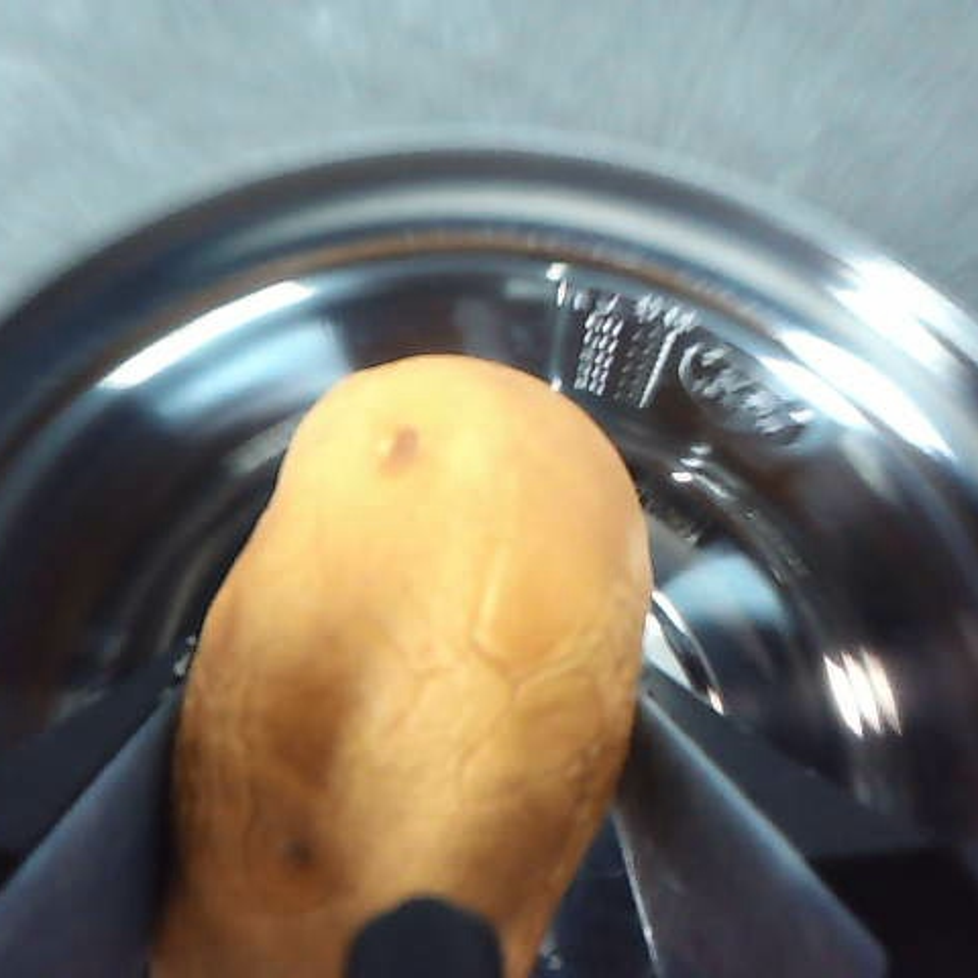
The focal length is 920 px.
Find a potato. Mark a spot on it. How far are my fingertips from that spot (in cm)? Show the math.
Where the fingertips would meet: at (413, 662), depth ≈ 13.4 cm
Potato: at (414, 661), depth ≈ 8.6 cm
Forward = object depth - fingertip depth = 8.6 - 13.4 = -4.8 cm
Right of the fingertips ≈ 0.0 cm
Down from the fingertips ≈ -0.9 cm
Straight-line distance = √(forward² + right² + down²) = √((-4.8)² + 0.0² + (-0.9)²) = 4.9 cm
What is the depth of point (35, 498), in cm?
19.1
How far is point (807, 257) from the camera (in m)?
0.163
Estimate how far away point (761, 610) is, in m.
0.215
